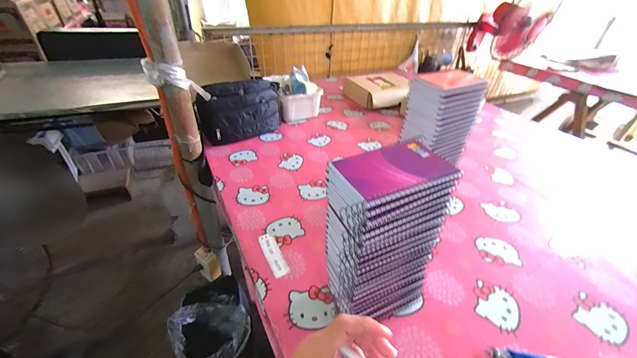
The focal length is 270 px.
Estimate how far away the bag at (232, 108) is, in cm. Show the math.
Opposite edges: (196, 113), (280, 113)
True span ≈ 27.0 cm
Span in the image = 280 − 196 = 84 px
Depth = focal length × true span / span in the image = 270 × 27.0 / 84 = 86.8 cm
